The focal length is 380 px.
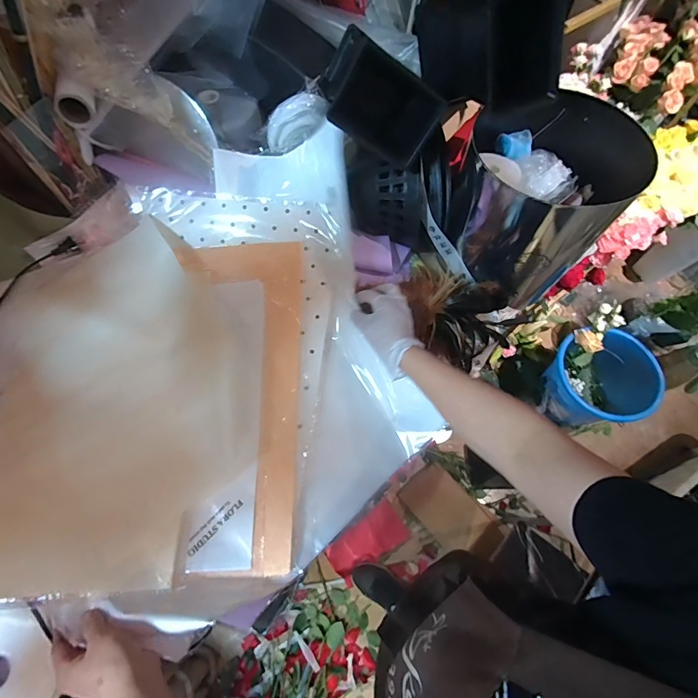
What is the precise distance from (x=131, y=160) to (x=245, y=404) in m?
0.493

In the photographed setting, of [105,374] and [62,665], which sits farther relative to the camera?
[105,374]

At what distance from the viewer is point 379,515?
131.3cm

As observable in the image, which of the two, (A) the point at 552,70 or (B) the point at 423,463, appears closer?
(A) the point at 552,70

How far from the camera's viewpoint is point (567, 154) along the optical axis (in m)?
0.672

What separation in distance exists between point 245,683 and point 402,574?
0.545 meters

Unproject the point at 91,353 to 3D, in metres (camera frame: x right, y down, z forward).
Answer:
(-0.403, 0.007, 0.601)

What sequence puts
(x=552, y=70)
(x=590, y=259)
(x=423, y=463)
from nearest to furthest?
(x=552, y=70), (x=590, y=259), (x=423, y=463)

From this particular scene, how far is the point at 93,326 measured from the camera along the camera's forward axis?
2.033ft

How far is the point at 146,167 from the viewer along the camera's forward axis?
694 mm

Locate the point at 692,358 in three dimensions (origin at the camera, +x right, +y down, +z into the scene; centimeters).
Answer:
(128.7, 3.5, 144.0)

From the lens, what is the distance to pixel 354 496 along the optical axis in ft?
1.867

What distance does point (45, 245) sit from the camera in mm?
685

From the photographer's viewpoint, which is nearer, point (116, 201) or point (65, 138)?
point (65, 138)

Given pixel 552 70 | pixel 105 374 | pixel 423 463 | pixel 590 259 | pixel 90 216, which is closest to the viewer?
pixel 552 70

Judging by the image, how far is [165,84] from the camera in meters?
0.624

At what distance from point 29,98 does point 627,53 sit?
58.02 inches

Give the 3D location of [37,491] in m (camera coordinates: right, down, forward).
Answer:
(-0.406, 0.185, 0.500)

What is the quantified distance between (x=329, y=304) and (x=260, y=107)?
422 millimetres

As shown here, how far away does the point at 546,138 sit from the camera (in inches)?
27.16

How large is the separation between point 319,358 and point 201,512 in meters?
0.273

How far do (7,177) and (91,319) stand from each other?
0.843 feet

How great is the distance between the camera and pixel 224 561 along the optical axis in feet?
1.617
